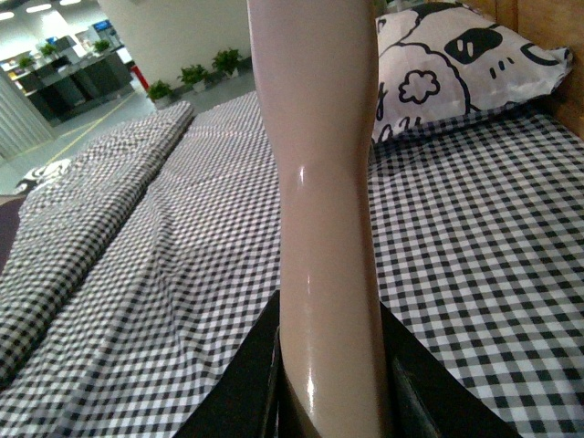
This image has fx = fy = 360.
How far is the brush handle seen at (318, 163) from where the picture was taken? It's about 9.3 centimetres away.
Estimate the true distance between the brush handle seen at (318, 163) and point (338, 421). About 5.8 centimetres apart.
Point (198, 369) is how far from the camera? I'd estimate 49.8 centimetres.
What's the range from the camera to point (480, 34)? It's 61.8 centimetres away.
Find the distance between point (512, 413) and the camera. I'd say 32.7 centimetres.
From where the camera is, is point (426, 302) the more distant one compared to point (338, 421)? Yep
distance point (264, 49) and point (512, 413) My estimate is 37.7 centimetres.
